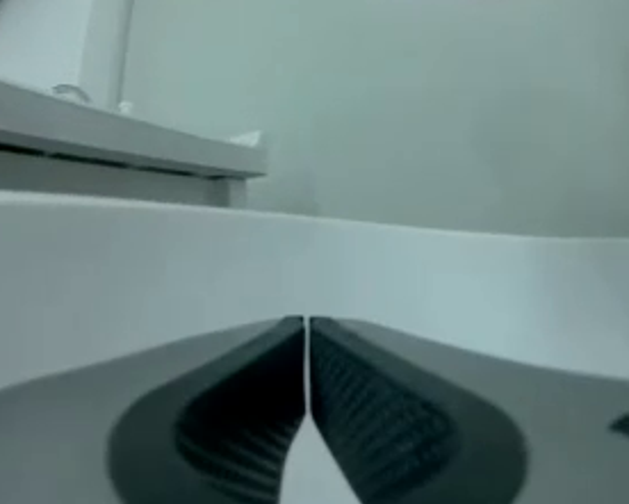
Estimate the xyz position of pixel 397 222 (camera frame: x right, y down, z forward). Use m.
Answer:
(0.162, -0.054, 0.664)

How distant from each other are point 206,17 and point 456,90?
2.597 feet

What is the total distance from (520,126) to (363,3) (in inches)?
17.87

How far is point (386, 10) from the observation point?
626 millimetres

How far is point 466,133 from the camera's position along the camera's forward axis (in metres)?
0.589

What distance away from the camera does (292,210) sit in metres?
0.764

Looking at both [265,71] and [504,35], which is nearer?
[504,35]

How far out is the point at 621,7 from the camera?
0.421m

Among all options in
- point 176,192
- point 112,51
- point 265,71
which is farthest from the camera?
point 112,51

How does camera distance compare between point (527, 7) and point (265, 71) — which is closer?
point (527, 7)

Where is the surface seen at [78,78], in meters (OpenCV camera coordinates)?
(-0.812, -0.537, 0.919)

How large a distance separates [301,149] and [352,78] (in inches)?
7.71

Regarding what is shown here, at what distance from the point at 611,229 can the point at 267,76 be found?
32.09 inches

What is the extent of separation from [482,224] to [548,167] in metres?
0.160

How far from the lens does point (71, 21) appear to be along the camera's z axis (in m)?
0.972

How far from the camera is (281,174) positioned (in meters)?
0.770

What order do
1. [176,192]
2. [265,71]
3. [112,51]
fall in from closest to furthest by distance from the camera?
[176,192], [265,71], [112,51]

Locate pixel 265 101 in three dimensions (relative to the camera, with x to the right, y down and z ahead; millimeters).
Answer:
(-123, -364, 779)

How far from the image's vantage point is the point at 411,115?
0.631 meters

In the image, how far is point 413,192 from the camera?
646mm

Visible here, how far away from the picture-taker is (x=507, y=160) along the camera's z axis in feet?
1.852

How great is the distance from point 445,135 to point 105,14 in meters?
1.261
